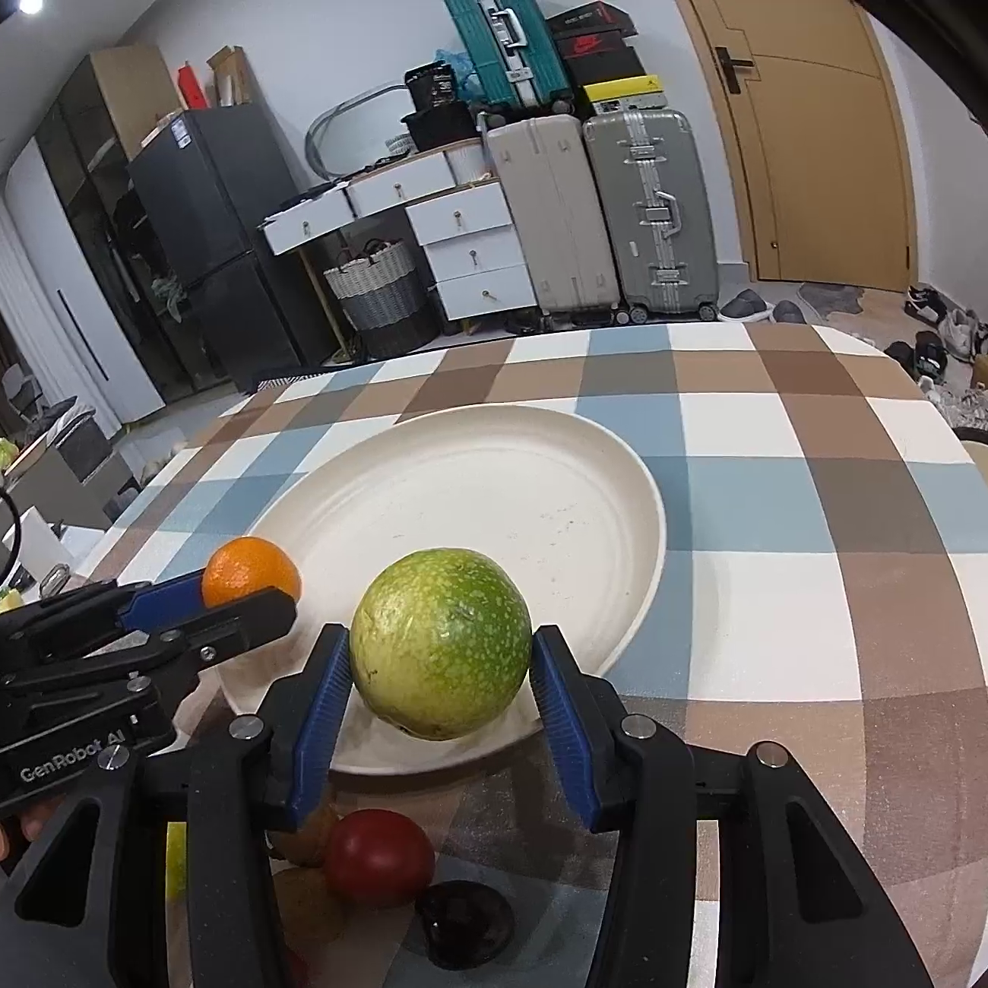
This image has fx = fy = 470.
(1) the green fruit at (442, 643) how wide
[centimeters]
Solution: 4cm.
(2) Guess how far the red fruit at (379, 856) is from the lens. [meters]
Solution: 0.10m.
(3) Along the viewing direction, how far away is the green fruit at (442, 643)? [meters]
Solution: 0.10m.
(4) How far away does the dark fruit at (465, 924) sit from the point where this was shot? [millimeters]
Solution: 83mm.
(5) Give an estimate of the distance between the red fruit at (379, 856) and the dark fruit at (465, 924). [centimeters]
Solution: 3cm.
